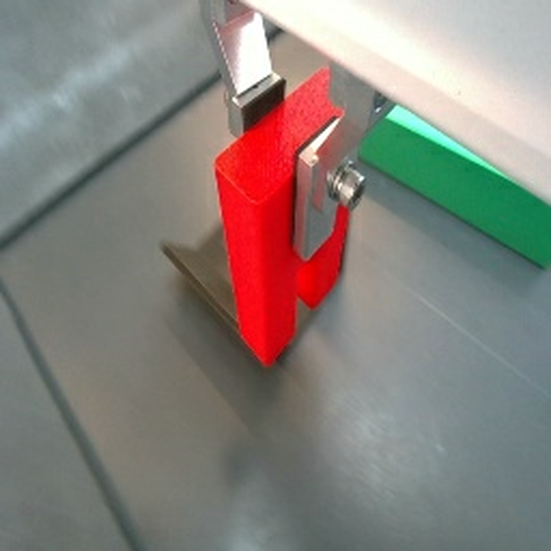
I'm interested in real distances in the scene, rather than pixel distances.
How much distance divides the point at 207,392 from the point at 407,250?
202mm

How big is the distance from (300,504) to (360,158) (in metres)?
0.27

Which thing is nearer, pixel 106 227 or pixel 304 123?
pixel 304 123

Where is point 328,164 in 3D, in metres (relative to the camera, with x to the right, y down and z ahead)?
(0.020, -0.029, 0.116)

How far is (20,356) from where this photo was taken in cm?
28.2

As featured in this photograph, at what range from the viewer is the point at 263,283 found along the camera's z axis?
148 millimetres

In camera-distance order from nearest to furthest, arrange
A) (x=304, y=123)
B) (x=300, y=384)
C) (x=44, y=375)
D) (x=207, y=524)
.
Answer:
1. (x=304, y=123)
2. (x=207, y=524)
3. (x=300, y=384)
4. (x=44, y=375)

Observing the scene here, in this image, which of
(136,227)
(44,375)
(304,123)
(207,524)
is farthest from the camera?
(136,227)

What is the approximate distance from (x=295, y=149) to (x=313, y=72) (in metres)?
0.38

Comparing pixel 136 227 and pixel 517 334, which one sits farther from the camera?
pixel 136 227

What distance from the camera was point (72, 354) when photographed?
0.29 meters

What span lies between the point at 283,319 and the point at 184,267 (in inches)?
5.05

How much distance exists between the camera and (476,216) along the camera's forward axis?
30.8cm

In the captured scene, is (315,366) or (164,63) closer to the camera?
(315,366)

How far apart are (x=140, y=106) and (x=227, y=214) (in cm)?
34.8

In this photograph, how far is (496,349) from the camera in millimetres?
260

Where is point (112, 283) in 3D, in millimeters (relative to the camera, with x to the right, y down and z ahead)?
(-151, 5, 323)

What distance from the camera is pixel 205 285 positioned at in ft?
0.88

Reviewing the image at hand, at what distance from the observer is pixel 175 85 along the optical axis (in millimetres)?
442

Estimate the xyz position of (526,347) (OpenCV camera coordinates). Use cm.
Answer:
(20.0, 4.2, 25.8)

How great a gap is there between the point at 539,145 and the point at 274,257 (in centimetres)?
9.8

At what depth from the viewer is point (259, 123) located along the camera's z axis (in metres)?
0.14

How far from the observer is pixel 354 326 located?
28.0 centimetres
